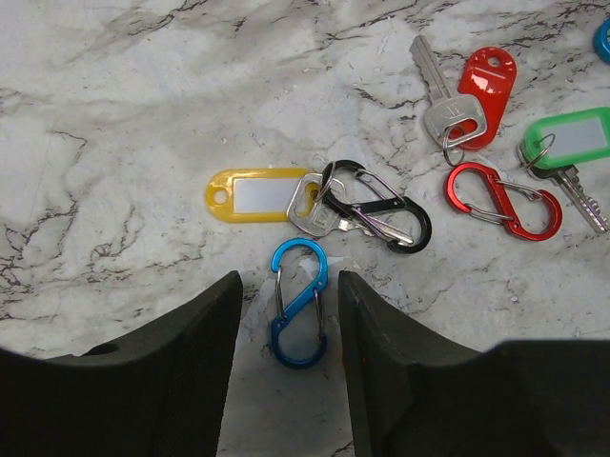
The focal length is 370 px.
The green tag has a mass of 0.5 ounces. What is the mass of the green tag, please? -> 0.5 ounces
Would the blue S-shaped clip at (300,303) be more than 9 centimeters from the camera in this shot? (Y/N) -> Y
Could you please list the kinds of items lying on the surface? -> Keys, key tags and S-shaped clips
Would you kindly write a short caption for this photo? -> A dark gripper reaches over a marbled surface scattered with colourful key accessories.
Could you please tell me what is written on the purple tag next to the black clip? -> The tag next to the black clip is yellow, not purple, and its label looks blank.
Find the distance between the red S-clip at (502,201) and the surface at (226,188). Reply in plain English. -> They're about 11.5 centimeters apart.
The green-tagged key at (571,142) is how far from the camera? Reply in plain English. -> Approximately 16.1 centimeters.
